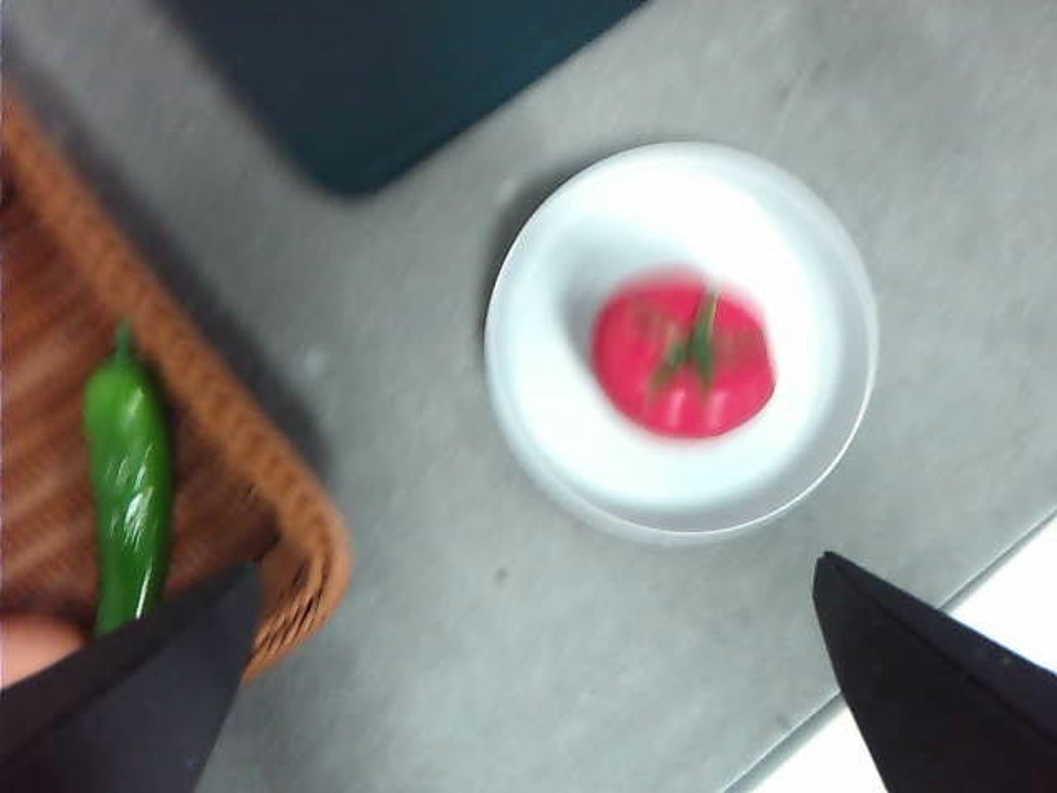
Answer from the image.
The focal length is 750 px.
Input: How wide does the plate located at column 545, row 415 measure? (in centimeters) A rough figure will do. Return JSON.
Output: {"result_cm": 19}
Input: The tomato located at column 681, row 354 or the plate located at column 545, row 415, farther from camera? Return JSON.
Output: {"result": "plate"}
